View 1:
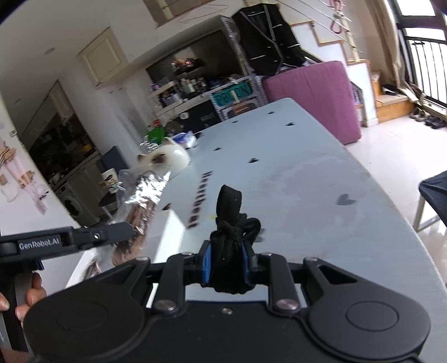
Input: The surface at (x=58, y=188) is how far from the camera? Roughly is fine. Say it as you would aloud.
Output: two hundred thirty-eight centimetres
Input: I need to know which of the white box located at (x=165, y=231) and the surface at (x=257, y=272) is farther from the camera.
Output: the white box located at (x=165, y=231)
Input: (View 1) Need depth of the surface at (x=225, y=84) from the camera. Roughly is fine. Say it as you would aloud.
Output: one hundred sixty-nine centimetres
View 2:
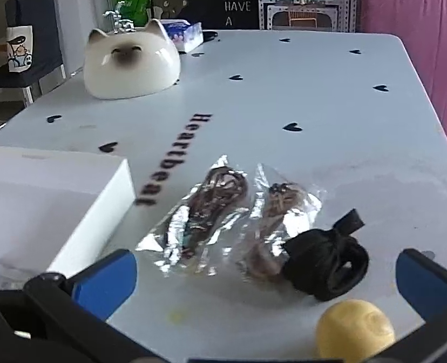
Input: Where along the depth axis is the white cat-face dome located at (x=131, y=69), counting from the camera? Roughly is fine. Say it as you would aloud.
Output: sixty-five centimetres
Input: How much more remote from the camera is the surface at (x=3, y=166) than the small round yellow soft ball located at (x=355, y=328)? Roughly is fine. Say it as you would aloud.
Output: twenty-four centimetres
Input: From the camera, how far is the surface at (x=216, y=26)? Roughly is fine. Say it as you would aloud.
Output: one hundred ninety-nine centimetres
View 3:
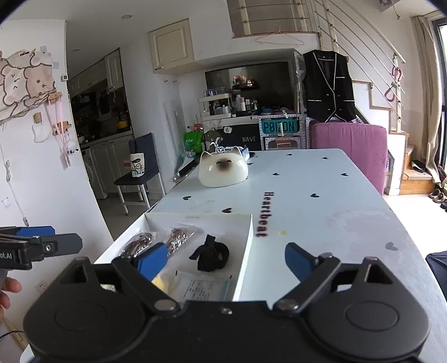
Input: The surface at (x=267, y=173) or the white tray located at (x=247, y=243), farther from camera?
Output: the surface at (x=267, y=173)
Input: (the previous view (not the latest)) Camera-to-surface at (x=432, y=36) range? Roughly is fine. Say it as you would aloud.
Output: one hundred forty-eight centimetres
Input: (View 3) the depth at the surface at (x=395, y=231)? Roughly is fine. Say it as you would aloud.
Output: thirty-five centimetres
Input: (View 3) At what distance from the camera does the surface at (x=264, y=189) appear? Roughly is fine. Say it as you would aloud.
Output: sixty-five centimetres
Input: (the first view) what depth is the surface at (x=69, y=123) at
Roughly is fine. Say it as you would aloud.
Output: one hundred eighty-nine centimetres
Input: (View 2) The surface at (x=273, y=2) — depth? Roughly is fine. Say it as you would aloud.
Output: one hundred seventy-seven centimetres
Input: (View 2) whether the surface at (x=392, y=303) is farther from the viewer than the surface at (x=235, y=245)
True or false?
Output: false
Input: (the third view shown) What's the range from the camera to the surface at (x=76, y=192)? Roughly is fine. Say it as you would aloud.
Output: one hundred sixteen centimetres
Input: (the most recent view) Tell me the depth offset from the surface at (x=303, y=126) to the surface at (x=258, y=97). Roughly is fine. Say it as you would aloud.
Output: thirty-eight centimetres
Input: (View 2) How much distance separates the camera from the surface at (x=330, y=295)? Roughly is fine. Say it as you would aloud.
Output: twenty-nine centimetres
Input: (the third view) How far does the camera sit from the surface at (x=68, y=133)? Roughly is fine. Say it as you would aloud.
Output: one hundred three centimetres
